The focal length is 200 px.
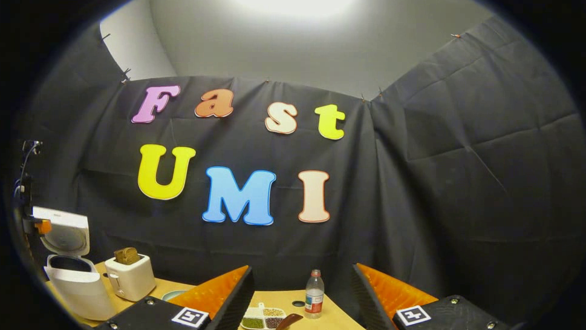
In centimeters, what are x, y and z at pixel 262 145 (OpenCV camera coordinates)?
(-16.5, -12.5, 105.0)

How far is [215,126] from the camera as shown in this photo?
1011mm

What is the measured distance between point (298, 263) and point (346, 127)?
97.1 cm

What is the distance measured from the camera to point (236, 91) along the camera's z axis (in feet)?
3.652

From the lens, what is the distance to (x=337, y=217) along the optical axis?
992mm

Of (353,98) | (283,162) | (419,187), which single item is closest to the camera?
(419,187)

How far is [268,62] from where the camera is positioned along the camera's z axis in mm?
2292

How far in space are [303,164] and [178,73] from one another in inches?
126.54

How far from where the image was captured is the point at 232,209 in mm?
896

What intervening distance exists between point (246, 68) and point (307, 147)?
7.091ft

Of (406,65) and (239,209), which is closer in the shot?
(239,209)

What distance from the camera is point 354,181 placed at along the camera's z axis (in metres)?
1.065

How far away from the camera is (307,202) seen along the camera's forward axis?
98.5 centimetres

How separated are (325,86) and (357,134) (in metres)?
1.586

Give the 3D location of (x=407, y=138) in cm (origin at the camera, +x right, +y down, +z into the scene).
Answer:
(61.4, -18.1, 91.6)

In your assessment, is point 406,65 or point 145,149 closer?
point 145,149

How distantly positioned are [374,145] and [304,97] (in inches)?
22.87

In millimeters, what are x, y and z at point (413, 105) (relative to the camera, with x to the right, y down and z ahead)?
(676, -411, 904)

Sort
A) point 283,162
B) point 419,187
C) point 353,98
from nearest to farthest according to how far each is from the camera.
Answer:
point 419,187 → point 283,162 → point 353,98

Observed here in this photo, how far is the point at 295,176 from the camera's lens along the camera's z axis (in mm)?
1029

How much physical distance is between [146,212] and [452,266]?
1.434m

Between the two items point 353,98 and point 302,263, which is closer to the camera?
point 302,263

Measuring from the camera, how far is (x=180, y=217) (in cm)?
81.7
